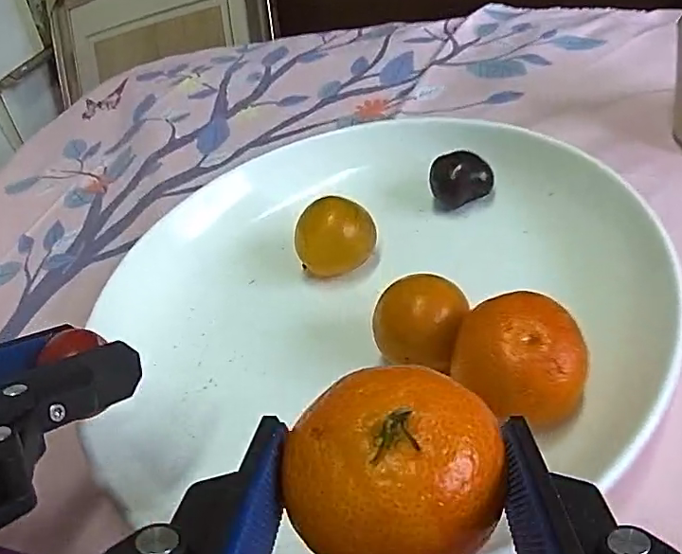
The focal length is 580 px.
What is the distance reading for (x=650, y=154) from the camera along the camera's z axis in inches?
12.00

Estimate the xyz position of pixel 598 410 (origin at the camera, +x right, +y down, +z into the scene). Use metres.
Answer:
(0.088, 0.046, 0.183)

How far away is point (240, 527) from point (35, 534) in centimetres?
20.3

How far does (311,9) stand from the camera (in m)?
1.108

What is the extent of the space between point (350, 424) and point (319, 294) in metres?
0.179

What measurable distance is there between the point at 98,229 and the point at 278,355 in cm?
21.1

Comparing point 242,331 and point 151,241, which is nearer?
point 242,331

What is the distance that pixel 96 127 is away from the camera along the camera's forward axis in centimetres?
55.2

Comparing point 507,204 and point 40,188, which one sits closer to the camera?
point 507,204

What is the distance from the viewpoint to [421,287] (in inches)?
8.33

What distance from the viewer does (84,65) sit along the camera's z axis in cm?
130.5

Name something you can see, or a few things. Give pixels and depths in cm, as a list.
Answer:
- large orange (395,472): 9.3 cm

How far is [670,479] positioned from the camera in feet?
0.559

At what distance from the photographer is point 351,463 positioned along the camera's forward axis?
96 mm

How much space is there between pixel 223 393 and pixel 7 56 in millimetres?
1433

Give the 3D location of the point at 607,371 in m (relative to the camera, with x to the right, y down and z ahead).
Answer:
(0.096, 0.034, 0.194)

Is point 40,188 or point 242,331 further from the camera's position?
point 40,188

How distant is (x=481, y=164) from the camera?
0.284m
